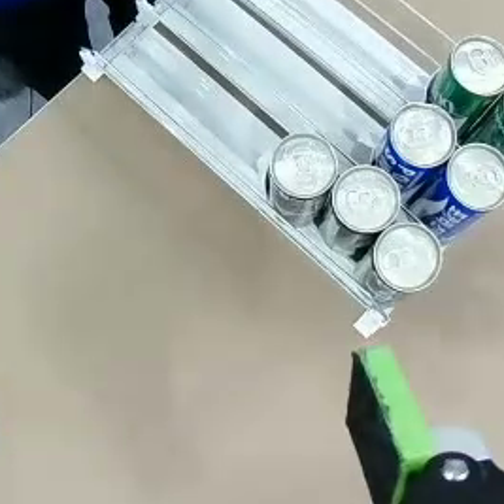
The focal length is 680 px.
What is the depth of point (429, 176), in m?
0.502
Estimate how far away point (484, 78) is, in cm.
49.0
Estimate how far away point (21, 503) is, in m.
0.565
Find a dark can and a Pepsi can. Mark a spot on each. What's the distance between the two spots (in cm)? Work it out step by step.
Dark can: at (472, 185), depth ≈ 46.6 cm
Pepsi can: at (421, 134), depth ≈ 48.3 cm
Difference in the image plane ≈ 5.1 cm
Depth difference = 48.3 - 46.6 = 1.7 cm
Total distance = sqrt(difference in the image plane^2 + depth difference^2) = sqrt(5.1^2 + 1.7^2) = 5.4 cm
